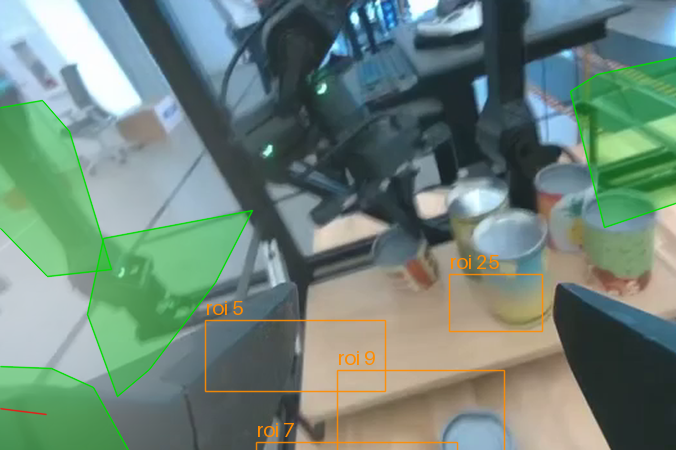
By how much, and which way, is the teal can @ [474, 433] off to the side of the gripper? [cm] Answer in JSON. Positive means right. {"right_cm": 6.1}
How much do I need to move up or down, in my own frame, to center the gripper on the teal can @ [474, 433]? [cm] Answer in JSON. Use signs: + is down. {"down_cm": 24.4}
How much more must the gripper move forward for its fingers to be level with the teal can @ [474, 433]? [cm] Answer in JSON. {"value_cm": 18.4}
